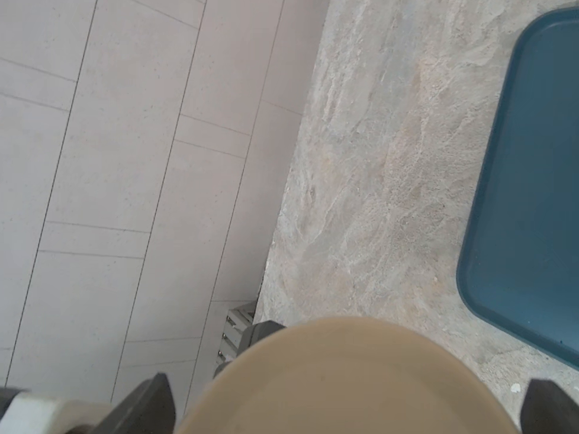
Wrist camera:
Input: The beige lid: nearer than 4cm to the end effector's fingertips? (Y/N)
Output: Y
